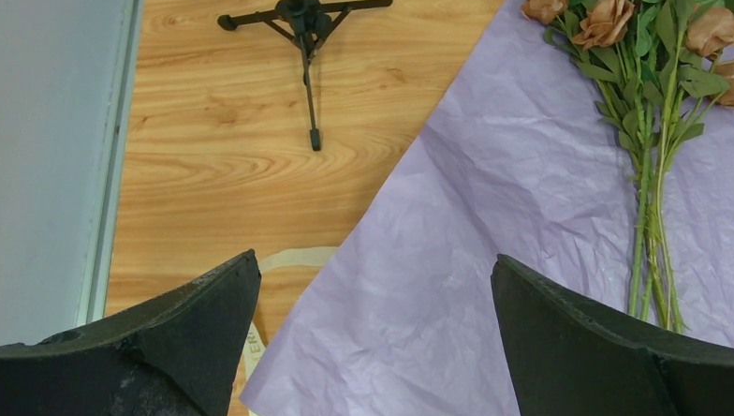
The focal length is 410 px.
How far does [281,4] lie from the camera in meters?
0.37

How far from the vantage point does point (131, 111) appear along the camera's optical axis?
0.44 metres

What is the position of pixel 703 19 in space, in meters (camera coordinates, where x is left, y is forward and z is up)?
(-0.280, 0.326, 0.157)

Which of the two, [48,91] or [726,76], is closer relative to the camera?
[726,76]

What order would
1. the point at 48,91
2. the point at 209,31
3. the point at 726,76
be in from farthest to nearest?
the point at 209,31 → the point at 48,91 → the point at 726,76

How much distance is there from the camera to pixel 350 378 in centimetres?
28.8

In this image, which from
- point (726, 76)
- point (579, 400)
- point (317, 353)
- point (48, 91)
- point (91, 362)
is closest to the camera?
point (91, 362)

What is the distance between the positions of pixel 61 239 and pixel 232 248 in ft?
0.57

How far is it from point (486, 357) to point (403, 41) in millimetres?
326

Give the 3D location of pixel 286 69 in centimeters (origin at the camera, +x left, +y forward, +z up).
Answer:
(8.6, 43.8, 14.8)

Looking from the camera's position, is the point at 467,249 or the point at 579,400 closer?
the point at 579,400

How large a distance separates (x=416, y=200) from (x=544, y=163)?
14.6 cm

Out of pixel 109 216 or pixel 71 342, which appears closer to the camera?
pixel 71 342

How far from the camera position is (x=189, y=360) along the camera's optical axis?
3.69 inches

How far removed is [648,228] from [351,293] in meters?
0.27

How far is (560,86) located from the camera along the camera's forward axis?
40.6 cm

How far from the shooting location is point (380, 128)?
0.41m

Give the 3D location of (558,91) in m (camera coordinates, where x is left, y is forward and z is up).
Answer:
(-0.195, 0.405, 0.119)

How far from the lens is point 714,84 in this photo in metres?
0.34

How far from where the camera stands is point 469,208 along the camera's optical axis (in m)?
0.34

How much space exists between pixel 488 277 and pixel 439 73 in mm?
224

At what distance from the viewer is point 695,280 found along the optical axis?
1.119 feet

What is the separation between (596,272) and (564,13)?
10.05 inches
